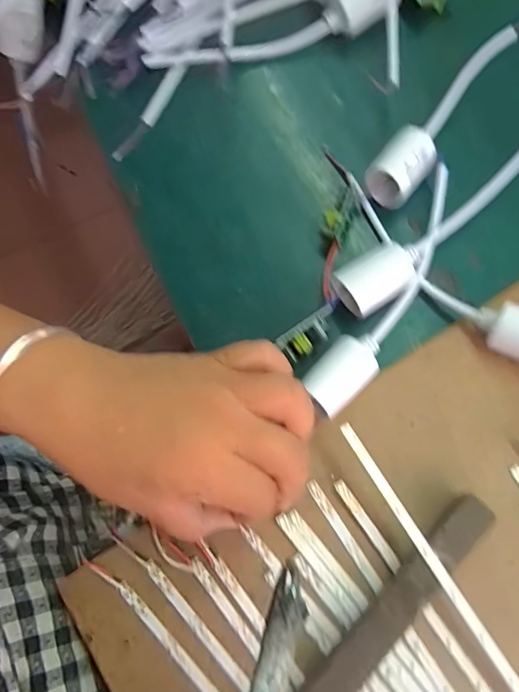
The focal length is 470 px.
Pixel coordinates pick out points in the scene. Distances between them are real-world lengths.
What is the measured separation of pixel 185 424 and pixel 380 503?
12.3 cm

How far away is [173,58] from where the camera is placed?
35.8 cm

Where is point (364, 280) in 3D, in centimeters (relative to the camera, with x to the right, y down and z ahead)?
(6.5, -3.8, 28.0)

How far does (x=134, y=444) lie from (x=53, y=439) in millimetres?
34

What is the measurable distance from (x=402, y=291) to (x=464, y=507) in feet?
0.44

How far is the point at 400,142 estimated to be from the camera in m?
0.30

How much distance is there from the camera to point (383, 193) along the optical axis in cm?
30.7

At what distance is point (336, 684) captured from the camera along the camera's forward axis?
0.687 ft

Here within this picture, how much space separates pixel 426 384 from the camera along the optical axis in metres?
0.27

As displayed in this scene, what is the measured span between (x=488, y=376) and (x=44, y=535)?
0.29m

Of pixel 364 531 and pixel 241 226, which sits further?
pixel 241 226

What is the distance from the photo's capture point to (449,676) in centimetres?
21.9

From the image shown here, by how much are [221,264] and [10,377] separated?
0.463ft

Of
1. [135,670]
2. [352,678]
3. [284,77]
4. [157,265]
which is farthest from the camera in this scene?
[284,77]

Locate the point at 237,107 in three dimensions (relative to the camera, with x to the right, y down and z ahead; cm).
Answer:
(-1.2, -15.8, 33.7)

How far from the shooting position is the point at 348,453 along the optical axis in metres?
0.26

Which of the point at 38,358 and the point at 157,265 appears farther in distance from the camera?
the point at 157,265

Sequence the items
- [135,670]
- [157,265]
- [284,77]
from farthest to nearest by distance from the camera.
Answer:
[284,77] → [157,265] → [135,670]

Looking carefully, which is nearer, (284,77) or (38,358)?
(38,358)

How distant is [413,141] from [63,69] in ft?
0.83

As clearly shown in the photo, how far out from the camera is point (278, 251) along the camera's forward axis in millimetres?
306

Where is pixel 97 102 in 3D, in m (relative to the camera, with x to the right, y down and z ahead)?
(-0.107, -0.164, 0.355)

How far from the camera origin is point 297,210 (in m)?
0.31
